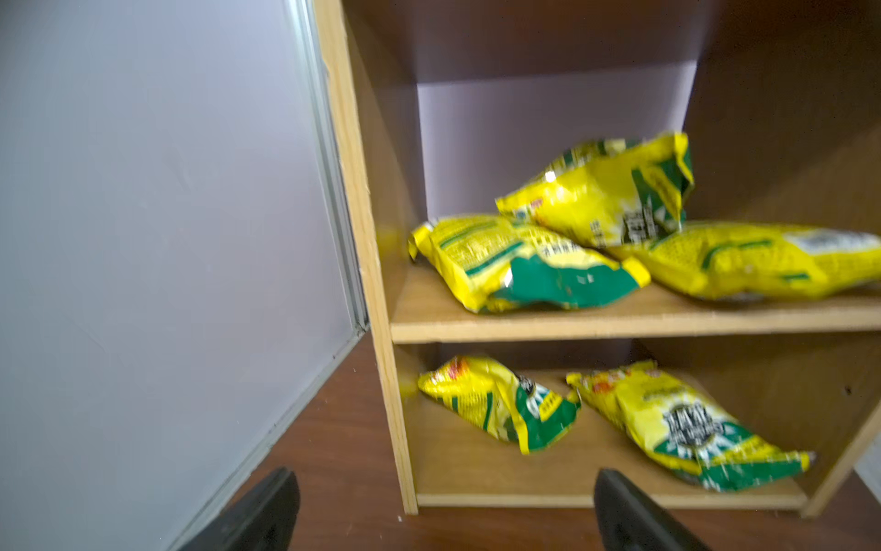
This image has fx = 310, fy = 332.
I want to know how far the yellow-and-green plastic fertilizer bag seen at column 683, row 431 is from the camera. Report lengths in m. Number only. -> 0.244
Where does the yellow-and-green plastic fertilizer bag seen at column 683, row 431 sit, left or right, with respect to the gripper? -> right
